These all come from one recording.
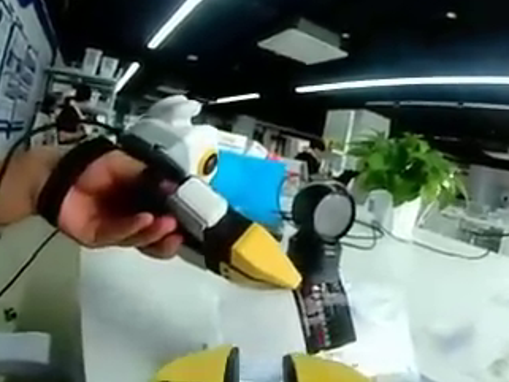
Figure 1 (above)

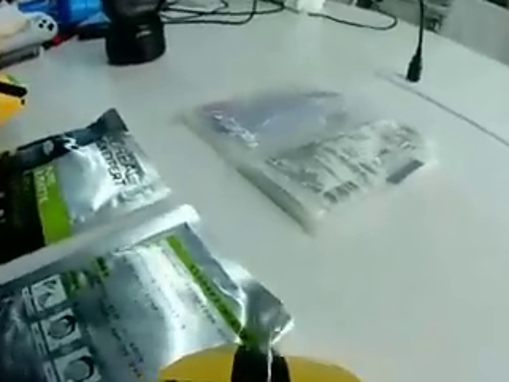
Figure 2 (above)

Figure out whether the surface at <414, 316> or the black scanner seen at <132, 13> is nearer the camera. The surface at <414, 316>
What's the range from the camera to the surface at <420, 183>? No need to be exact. 0.2 meters
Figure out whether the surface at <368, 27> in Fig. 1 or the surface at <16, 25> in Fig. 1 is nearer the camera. The surface at <16, 25> in Fig. 1
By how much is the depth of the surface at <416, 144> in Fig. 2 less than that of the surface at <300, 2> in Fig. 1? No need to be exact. 3.0 meters
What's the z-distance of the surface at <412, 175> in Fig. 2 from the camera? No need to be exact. 0.2 meters
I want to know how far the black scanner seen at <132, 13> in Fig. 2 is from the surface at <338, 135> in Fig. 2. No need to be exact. 0.3 meters
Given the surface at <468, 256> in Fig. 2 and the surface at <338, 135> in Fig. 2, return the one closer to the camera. The surface at <468, 256> in Fig. 2
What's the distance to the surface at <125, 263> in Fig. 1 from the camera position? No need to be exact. 0.4 meters
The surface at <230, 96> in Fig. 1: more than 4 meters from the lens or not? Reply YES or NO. YES
